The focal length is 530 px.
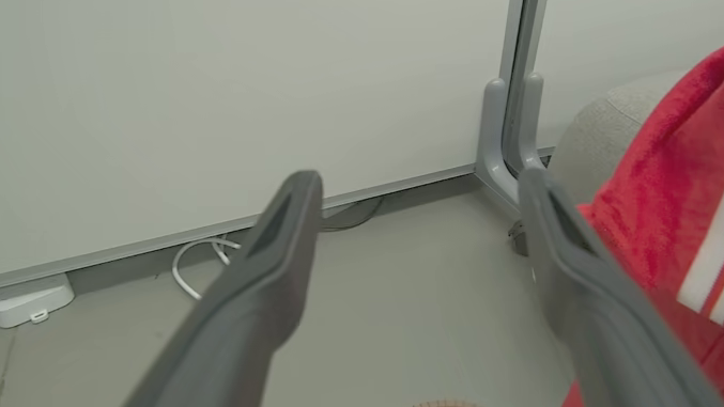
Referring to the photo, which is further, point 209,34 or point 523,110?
point 523,110

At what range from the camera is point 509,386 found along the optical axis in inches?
25.44

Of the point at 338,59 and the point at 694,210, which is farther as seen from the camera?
the point at 338,59

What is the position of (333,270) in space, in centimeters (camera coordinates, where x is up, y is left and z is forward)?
(-10.1, 4.1, 81.8)

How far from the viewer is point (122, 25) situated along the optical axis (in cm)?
59.7

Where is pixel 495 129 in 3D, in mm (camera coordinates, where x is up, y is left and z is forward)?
(127, -232, 877)

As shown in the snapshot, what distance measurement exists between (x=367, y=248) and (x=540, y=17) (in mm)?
466

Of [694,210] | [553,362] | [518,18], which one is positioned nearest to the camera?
[694,210]

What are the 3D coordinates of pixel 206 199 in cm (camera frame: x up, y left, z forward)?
(0.7, 21.2, 76.4)

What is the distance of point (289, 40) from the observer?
0.67 metres

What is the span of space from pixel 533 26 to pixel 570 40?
90mm

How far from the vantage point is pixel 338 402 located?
0.65 m

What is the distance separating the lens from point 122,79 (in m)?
0.63

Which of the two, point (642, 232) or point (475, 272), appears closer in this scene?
point (642, 232)

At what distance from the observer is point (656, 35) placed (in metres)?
0.89

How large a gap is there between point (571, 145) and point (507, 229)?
31.9cm

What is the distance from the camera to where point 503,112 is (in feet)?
2.84

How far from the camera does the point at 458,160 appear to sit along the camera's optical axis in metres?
0.90

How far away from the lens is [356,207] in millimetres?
934

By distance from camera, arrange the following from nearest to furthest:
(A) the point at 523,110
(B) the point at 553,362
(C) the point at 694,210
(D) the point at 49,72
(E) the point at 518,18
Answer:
(C) the point at 694,210, (D) the point at 49,72, (B) the point at 553,362, (E) the point at 518,18, (A) the point at 523,110

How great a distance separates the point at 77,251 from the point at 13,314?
0.12m

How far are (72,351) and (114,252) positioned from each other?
130 mm

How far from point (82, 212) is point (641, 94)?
0.70 metres
